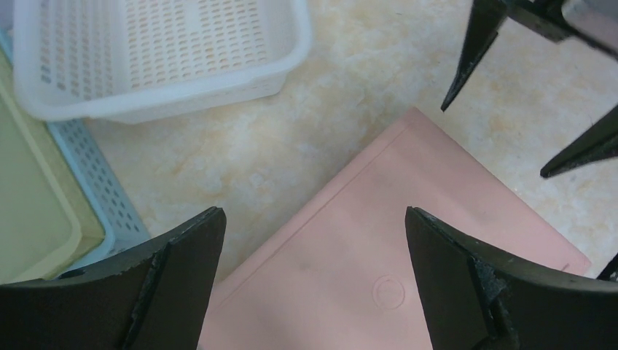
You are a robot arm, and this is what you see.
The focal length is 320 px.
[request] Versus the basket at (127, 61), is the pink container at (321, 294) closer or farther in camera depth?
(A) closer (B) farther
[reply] (A)
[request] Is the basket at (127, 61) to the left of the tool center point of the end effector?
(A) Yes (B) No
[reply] (A)
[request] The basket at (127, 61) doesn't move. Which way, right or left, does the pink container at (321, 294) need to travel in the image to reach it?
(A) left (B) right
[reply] (A)
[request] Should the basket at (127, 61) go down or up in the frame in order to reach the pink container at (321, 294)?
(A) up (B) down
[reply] (B)
